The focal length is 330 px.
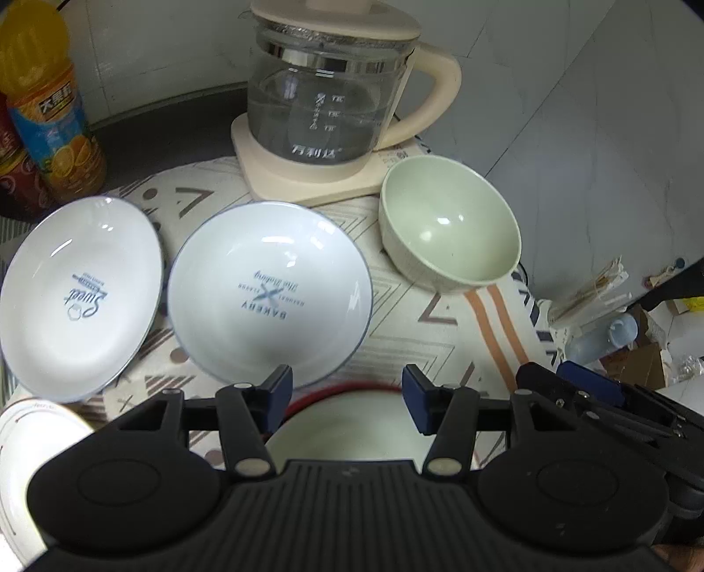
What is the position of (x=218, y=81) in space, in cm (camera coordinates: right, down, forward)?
(-16.1, -26.2, 32.4)

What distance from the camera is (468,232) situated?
0.337 m

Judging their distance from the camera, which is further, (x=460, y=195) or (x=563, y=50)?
(x=563, y=50)

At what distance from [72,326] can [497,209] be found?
1.430 feet

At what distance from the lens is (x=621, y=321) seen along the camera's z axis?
48.8 centimetres

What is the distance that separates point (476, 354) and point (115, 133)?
47.5 centimetres

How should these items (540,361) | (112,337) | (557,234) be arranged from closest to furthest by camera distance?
(112,337) < (540,361) < (557,234)

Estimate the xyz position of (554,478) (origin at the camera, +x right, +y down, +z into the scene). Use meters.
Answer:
(0.042, 0.038, 0.048)

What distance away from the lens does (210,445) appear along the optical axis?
0.723 feet

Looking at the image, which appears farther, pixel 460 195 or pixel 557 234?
pixel 557 234

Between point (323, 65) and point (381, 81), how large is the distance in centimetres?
5.3

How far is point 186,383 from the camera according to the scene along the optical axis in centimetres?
23.5

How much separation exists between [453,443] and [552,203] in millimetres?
958

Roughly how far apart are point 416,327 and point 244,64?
1.210 ft

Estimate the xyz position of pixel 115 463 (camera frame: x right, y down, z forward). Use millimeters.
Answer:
(-50, 37, 50)

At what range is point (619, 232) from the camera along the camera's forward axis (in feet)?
2.018

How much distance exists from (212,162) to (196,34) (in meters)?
0.159

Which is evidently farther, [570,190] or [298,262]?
[570,190]

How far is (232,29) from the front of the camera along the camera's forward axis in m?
0.266

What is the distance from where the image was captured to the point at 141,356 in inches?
9.18

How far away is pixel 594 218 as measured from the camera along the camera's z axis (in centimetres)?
67.7

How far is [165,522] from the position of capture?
0.039 metres

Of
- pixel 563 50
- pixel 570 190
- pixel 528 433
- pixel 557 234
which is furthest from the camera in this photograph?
pixel 557 234
